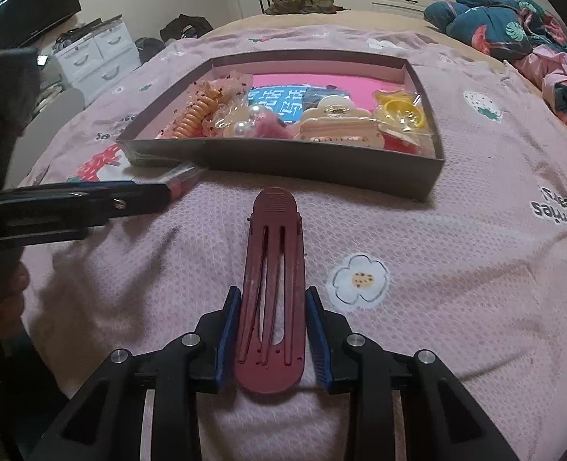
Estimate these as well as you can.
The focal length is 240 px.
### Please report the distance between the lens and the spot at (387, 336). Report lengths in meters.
The depth is 0.10 meters.

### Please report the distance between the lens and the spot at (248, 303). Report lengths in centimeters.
Somewhere near 11 centimeters.

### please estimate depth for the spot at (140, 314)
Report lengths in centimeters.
Close to 13 centimeters.

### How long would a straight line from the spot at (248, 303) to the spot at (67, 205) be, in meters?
I get 0.09 meters.

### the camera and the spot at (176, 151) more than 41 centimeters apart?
No

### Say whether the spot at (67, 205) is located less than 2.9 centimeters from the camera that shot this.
No

